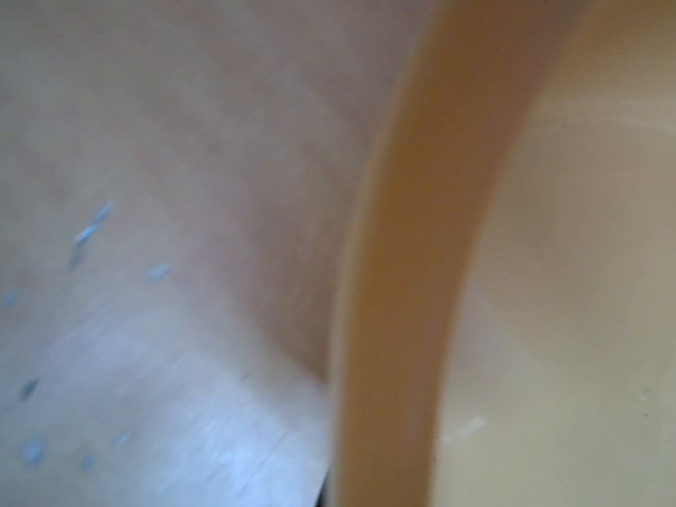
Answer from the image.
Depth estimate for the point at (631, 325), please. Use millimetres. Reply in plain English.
Looks like 115 millimeters.
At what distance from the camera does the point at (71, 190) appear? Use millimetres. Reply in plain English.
87 millimeters, roughly.
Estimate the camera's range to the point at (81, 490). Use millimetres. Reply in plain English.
The depth is 102 millimeters.
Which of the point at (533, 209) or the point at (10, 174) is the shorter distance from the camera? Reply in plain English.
The point at (10, 174) is the nearer one.
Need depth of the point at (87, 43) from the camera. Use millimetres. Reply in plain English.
Roughly 82 millimeters from the viewpoint.
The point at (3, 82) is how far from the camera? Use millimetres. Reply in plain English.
That's 82 millimeters.
